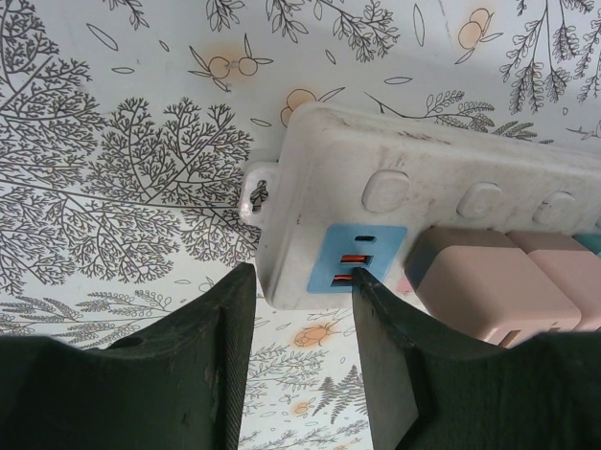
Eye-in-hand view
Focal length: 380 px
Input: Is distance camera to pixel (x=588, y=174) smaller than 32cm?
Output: yes
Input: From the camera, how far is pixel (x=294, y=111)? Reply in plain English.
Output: I'd estimate 13.4cm.
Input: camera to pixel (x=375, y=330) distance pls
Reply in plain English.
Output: The camera is 10.1cm from pixel (x=375, y=330).
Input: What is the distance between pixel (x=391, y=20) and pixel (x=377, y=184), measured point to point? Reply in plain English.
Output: Best guess: 5.7cm.
